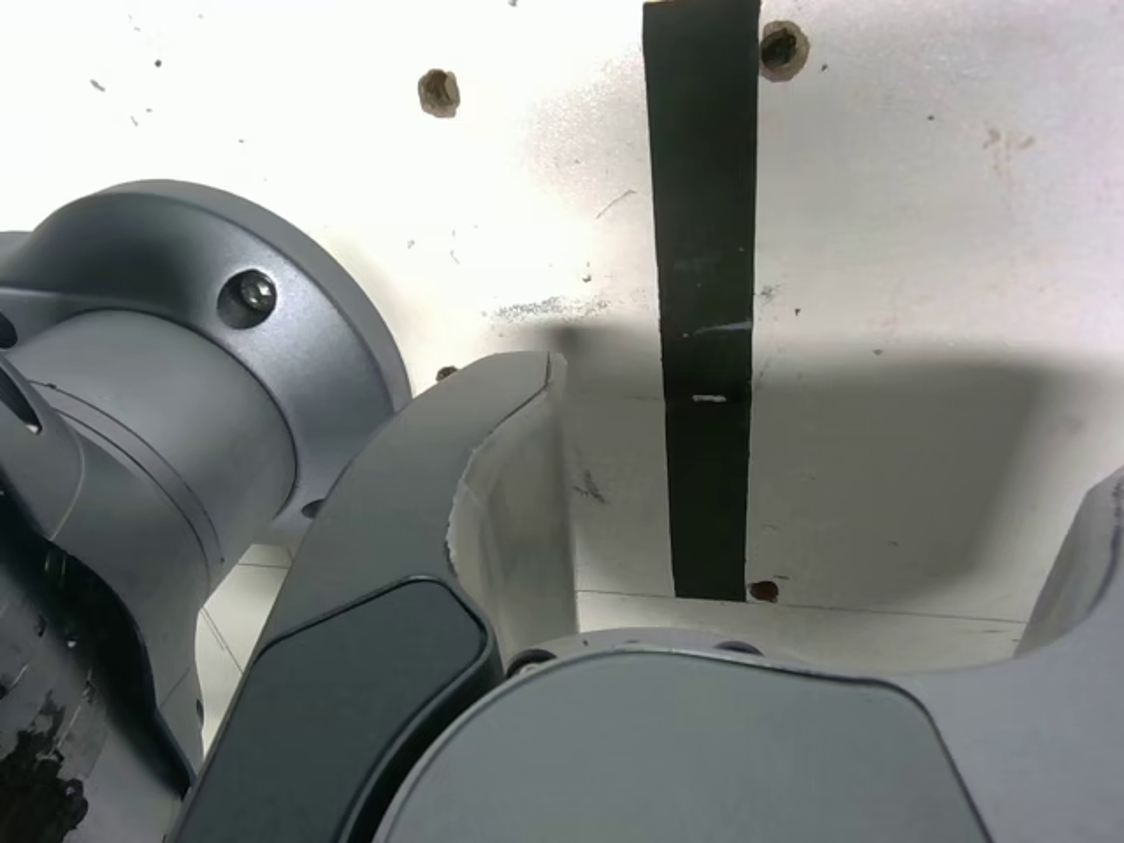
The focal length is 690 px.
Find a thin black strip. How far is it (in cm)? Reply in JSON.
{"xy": [699, 43], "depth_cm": 12.0}
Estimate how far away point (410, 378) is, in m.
0.173
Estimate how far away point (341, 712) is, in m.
0.064
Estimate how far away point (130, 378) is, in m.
0.135
